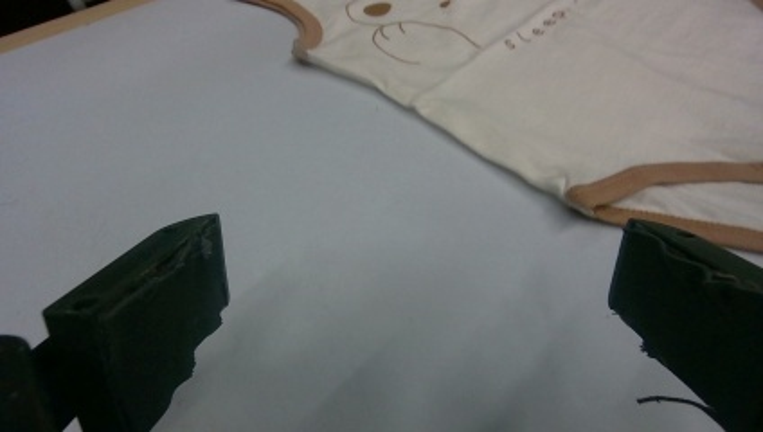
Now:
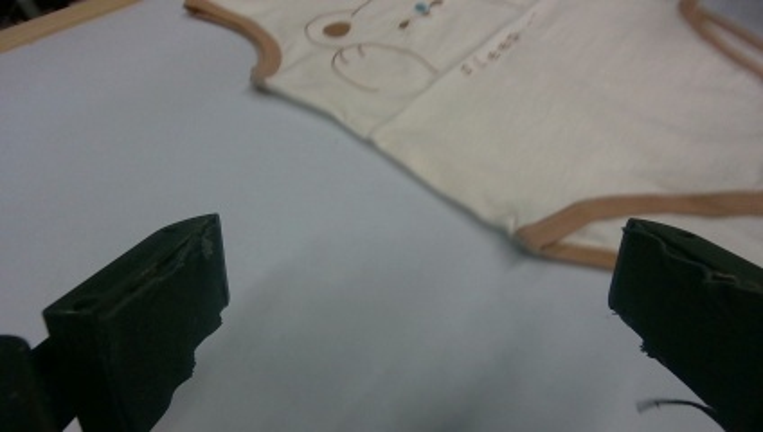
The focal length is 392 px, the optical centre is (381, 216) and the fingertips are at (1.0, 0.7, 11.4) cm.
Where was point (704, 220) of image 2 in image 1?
out of view
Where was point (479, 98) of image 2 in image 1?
[524, 69]
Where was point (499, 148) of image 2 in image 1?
[546, 116]
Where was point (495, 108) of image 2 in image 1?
[541, 79]
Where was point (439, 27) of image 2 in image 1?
[482, 6]
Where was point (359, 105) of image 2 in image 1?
[400, 76]
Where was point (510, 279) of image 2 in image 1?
[557, 248]
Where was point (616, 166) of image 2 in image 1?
[675, 134]
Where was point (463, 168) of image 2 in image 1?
[509, 134]
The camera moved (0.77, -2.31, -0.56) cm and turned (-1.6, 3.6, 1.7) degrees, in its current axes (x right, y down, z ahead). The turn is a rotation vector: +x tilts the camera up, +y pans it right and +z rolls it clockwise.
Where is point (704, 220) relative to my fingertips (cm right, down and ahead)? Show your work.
Match in image 1: out of view, so can't triangulate
Depth ~ 17.8 cm
Right of the camera = (x - centre x) * depth / focal length = (704 - 381) * 17.8 / 392 = 14.7 cm
Down from the camera = (y - centre y) * depth / focal length = (220 - 216) * 17.8 / 392 = 0.2 cm
From the fingertips = (right, down, depth) - fingertips = (14.7, 0.2, 17.8) - (1.0, 0.7, 11.4) = (13.7, -0.5, 6.4) cm
If I closed now, would that point be between the fingertips? no
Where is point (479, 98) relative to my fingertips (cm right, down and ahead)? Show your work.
Match in image 1: (524, 69)
Lens distortion: small
Without the rotation = (524, 69) rotated by (1.6, -3.6, -1.7) degrees = (494, 56)
Parallax in y = 56 - 98 = -42 px
Pixels from centre = 56 - 216 = -160 px
Depth = (focal length * move down - pixels from centre * move ahead) / parallax = (392 * (-2.31) - (-160) * (-0.56)) / (-42) = (-905.52 - 89.6) / (-42) = -995.12 / (-42) = 23.7 cm
Right of the camera = (x - centre x) * depth / focal length = (479 - 381) * 23.7 / 392 = 5.9 cm
Down from the camera = (y - centre y) * depth / focal length = (98 - 216) * 23.7 / 392 = -7.1 cm
From the fingertips = (right, down, depth) - fingertips = (5.9, -7.1, 23.7) - (1.0, 0.7, 11.4) = (4.9, -7.8, 12.3) cm
If I closed now, would that point be between the fingertips? no
